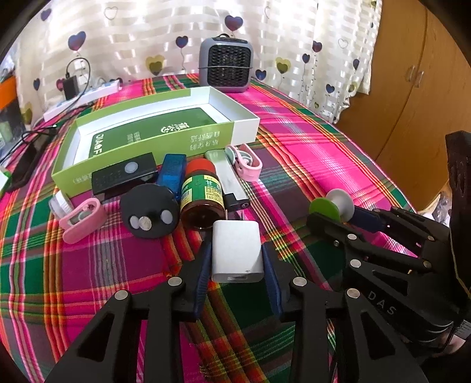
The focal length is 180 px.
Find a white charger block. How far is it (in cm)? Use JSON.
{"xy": [235, 244], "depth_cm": 11.2}
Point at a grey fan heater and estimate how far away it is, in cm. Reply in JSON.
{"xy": [225, 66], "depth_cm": 29.8}
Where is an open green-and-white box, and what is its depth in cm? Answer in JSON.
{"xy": [153, 144], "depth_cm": 15.2}
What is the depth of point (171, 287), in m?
0.072
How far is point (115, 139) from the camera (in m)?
0.197
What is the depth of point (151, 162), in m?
0.148
